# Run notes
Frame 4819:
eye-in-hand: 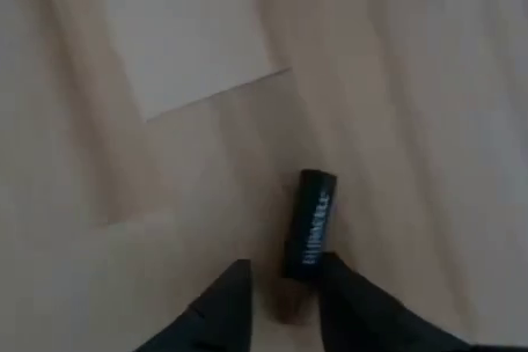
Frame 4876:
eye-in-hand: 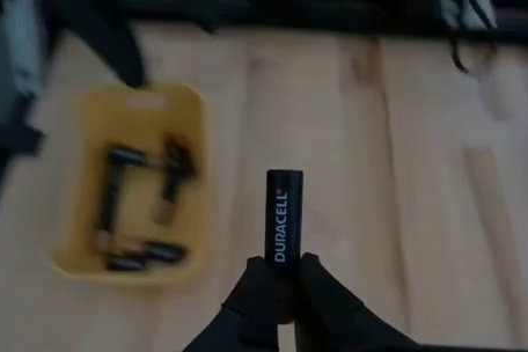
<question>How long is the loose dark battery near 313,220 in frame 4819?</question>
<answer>2.6 centimeters</answer>
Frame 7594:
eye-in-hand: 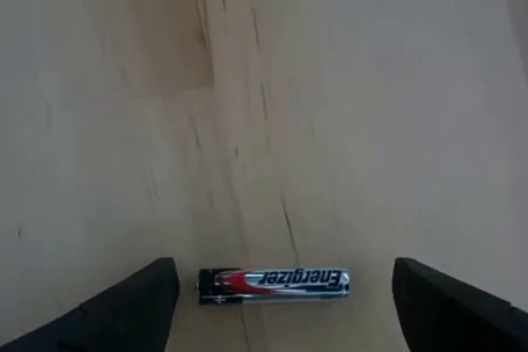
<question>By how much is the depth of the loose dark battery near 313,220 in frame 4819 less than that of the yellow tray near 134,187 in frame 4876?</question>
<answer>22.2 centimeters</answer>
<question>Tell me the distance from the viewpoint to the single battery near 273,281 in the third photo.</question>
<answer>10.6 centimeters</answer>
